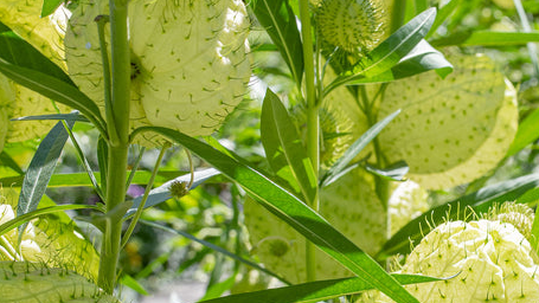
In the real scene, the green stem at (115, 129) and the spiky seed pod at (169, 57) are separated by 3 cm, point to point.
